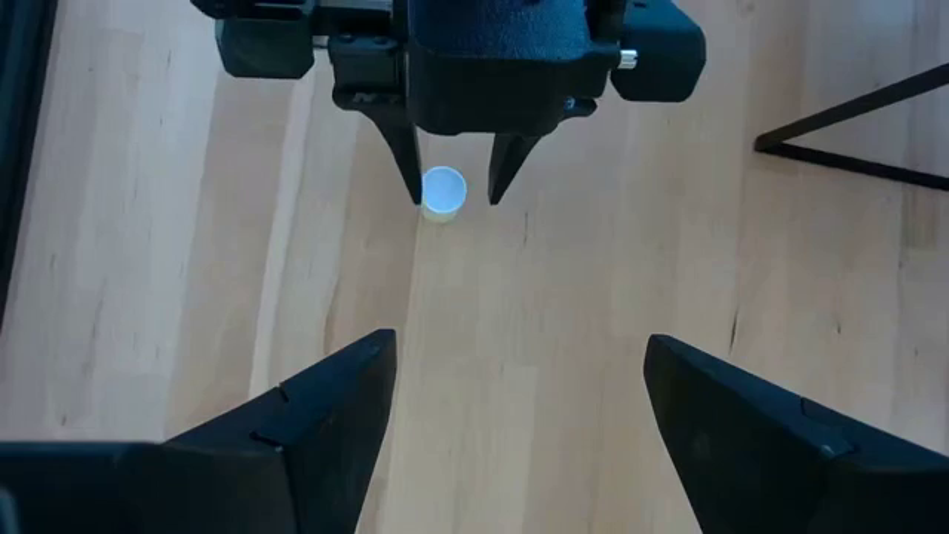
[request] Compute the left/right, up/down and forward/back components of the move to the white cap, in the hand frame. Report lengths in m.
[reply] left 0.031 m; up 0.011 m; forward 0.177 m
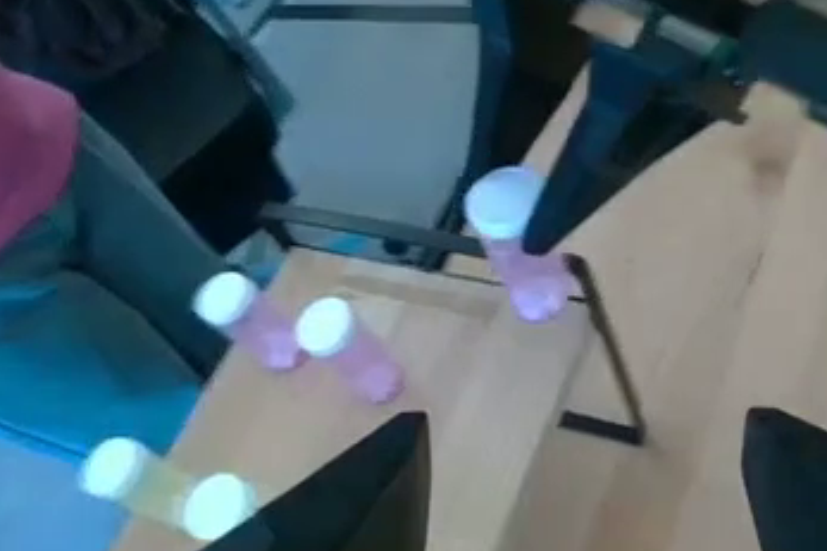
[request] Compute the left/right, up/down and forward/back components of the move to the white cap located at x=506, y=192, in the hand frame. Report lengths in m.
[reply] left 0.017 m; up 0.002 m; forward 0.161 m
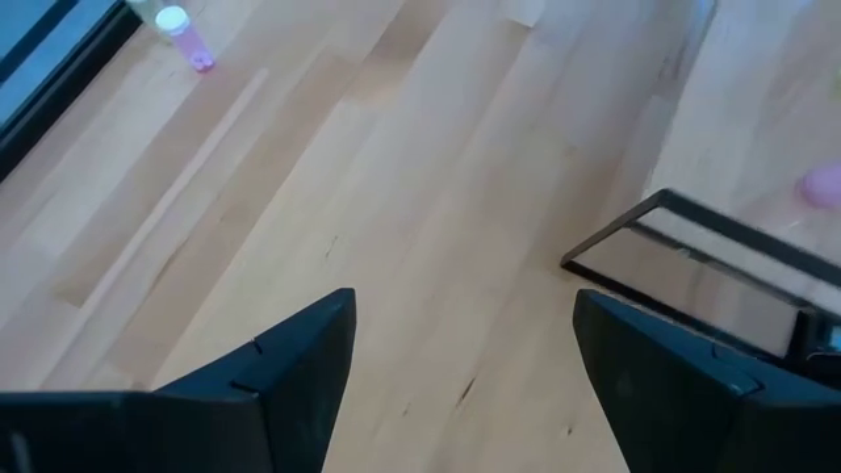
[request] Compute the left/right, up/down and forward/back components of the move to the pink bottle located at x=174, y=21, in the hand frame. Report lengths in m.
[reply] left 0.242 m; up 0.113 m; forward 0.336 m
